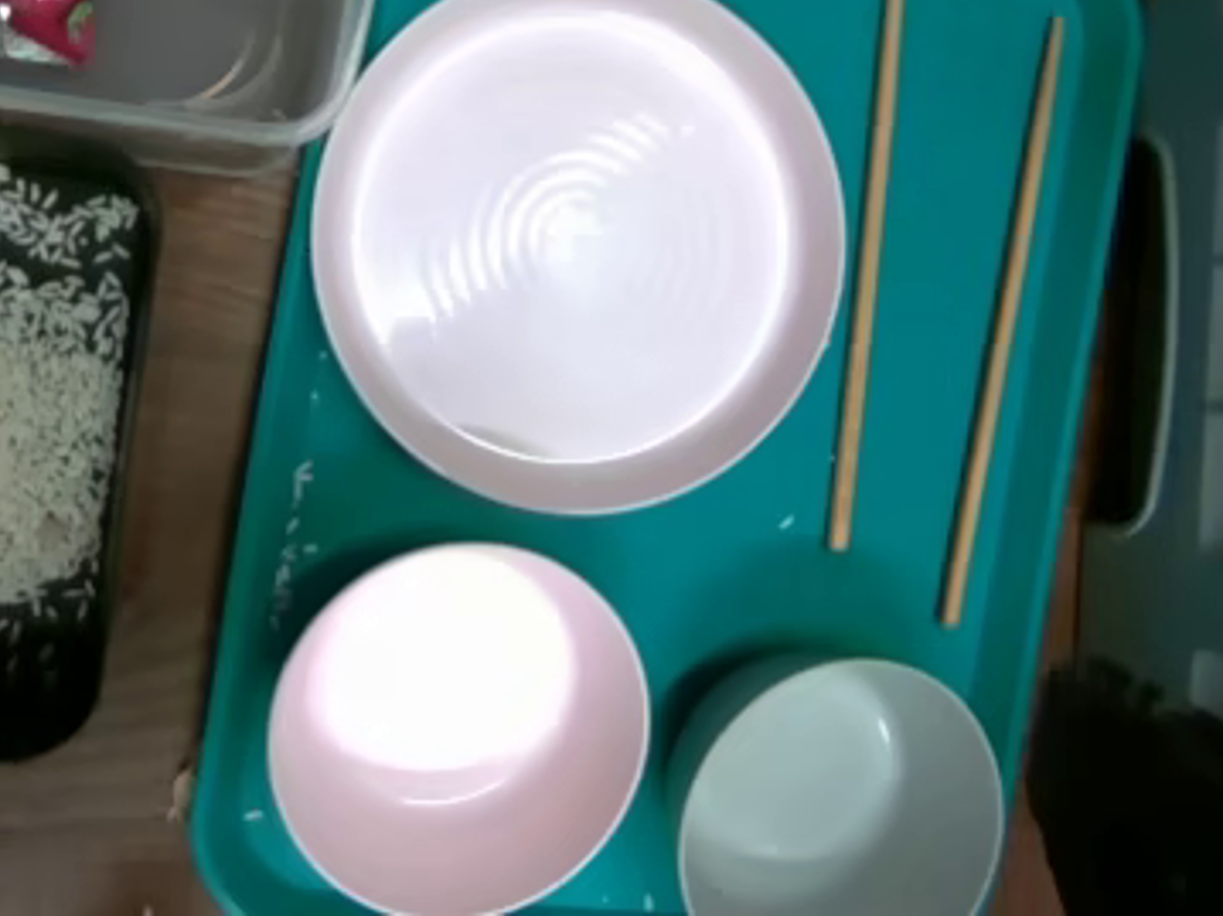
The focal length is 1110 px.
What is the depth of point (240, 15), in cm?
36.7
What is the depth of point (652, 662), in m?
0.404
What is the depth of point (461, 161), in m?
0.379
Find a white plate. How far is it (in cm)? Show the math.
Position in the image: (584, 202)
Opposite edges: (315, 238), (843, 238)
Size in the image = 843 − 315 = 528 px
Real size ≈ 18.4 cm
Depth = focal length × real size / size in the image = 1110 × 18.4 / 528 = 38.7 cm
